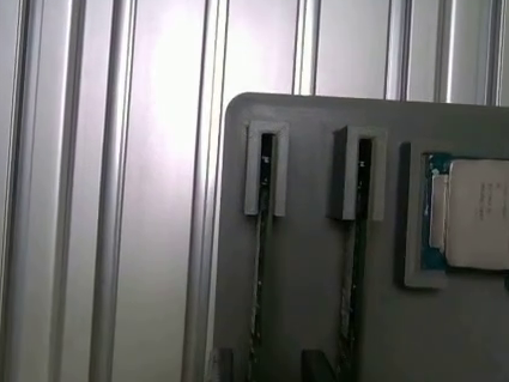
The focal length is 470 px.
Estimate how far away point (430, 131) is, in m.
0.195
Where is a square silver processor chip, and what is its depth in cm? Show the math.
Position in the image: (497, 201)
Edge pixels: (494, 270), (503, 160)
Apparent span = sqrt((503 - 494)^2 + (270 - 160)^2) = 110 px
Real span ≈ 4.3 cm
Depth = focal length * real span / apparent span = 470 * 4.3 / 110 = 18.4 cm
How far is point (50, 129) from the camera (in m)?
0.204
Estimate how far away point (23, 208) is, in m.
0.205
